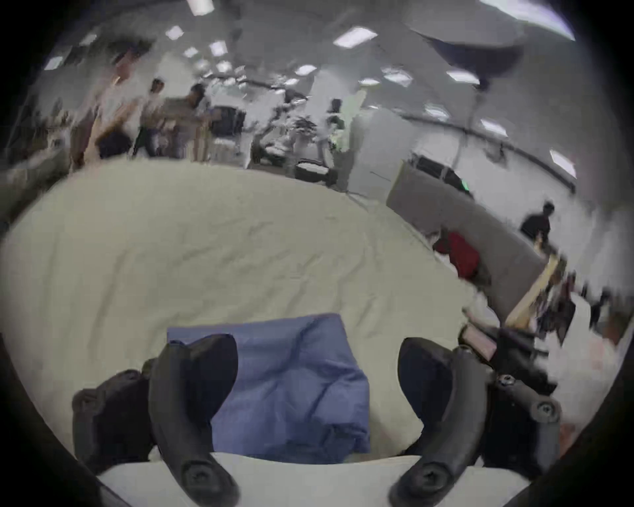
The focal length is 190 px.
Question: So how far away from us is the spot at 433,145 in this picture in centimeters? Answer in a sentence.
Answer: From where the picture was taken, the spot at 433,145 is about 577.9 centimetres away.

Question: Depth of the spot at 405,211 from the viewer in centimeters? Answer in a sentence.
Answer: Measured from the camera, the spot at 405,211 is 116.9 centimetres away.

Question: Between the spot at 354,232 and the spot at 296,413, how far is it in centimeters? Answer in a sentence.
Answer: The distance from the spot at 296,413 to the spot at 354,232 is 57.7 centimetres.

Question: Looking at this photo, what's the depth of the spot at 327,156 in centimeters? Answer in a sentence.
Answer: The depth of the spot at 327,156 is 284.7 centimetres.

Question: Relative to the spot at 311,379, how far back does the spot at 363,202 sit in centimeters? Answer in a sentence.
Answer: From the viewpoint, the spot at 363,202 is farther than the spot at 311,379 by approximately 90.7 centimetres.

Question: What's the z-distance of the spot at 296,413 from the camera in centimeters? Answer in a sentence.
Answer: Along the camera's viewing axis, the spot at 296,413 is 15.9 centimetres out.

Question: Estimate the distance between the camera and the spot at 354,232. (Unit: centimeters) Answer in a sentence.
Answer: The depth at the spot at 354,232 is 65.3 centimetres.

